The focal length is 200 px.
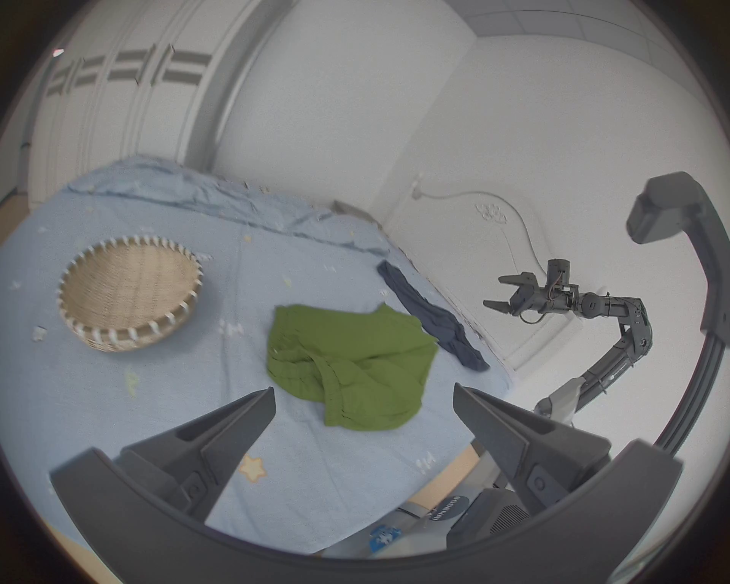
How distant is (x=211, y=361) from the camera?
262mm

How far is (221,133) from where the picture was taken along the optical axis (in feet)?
3.321

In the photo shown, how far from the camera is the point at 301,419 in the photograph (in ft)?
0.899

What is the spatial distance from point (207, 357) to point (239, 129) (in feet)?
5.575

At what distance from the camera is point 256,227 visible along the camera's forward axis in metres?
0.669

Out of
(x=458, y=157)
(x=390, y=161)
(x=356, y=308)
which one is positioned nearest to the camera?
(x=356, y=308)

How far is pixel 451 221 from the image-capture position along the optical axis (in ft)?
3.771

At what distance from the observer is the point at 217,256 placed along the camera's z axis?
449 millimetres

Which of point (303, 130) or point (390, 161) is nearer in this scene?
point (303, 130)

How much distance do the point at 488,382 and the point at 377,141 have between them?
2.003 metres

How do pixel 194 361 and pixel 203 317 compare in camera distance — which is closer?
pixel 194 361

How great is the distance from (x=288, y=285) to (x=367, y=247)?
1.989 ft

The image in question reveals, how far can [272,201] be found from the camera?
2.600 feet

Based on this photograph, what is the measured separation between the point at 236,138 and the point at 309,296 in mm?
1551

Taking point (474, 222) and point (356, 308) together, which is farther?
point (474, 222)

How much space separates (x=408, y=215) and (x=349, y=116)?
101.3 cm

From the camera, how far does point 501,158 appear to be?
887 mm

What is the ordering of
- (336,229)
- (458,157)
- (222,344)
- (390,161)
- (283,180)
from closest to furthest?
1. (222,344)
2. (336,229)
3. (458,157)
4. (283,180)
5. (390,161)

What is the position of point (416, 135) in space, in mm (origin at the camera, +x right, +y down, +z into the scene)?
(476, -1464, 1508)

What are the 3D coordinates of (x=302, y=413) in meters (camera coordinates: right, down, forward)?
(-0.102, 0.197, 0.284)

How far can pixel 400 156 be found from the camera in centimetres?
167.1

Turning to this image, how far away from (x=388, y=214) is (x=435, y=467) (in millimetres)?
1803

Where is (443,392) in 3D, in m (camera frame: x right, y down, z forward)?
(0.217, 0.275, 0.486)
